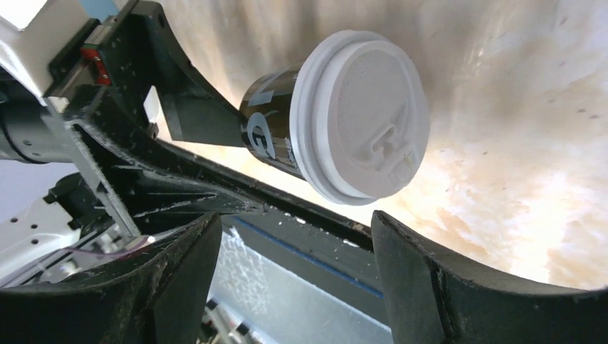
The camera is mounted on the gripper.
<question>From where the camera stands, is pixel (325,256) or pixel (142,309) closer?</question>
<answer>pixel (142,309)</answer>
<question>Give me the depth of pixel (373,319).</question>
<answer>36.9 centimeters</answer>
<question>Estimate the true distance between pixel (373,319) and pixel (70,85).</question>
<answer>36.7 centimeters</answer>
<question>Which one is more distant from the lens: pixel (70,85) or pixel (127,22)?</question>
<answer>pixel (127,22)</answer>
